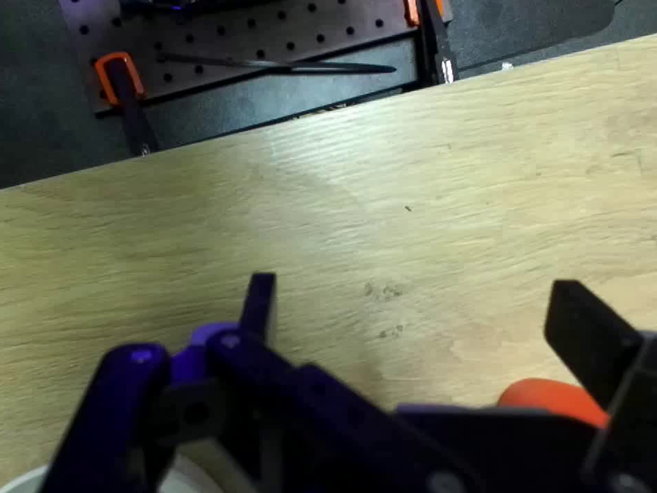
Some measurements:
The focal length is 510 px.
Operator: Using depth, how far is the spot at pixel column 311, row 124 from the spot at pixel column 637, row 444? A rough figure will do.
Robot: Straight-line distance, the spot at pixel column 311, row 124 to the spot at pixel column 637, row 444: 27 cm.
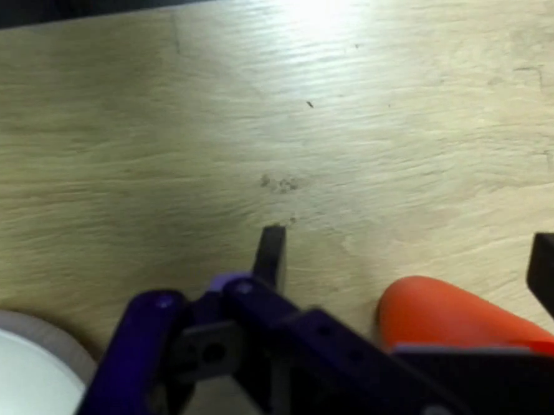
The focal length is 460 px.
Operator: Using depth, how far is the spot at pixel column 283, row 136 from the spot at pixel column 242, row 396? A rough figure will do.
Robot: Straight-line distance, the spot at pixel column 283, row 136 to the spot at pixel column 242, row 396: 18 cm.
